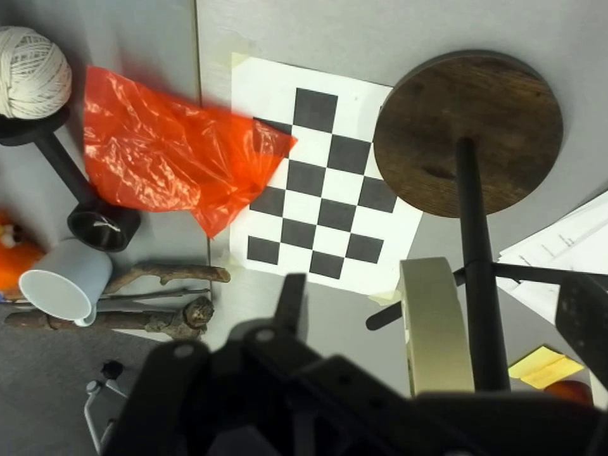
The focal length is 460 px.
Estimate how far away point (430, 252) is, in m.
0.53
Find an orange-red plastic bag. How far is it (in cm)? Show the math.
Pixel: (182, 156)
Edge pixels: (84, 126), (263, 189)
Apparent span = √((263 - 84)² + (189 - 126)²) = 190 px
True span ≈ 18.4 cm
Depth = focal length · true span / apparent span = 460 · 18.4 / 190 = 44.5 cm
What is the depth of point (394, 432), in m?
0.08
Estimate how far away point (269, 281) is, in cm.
60.5
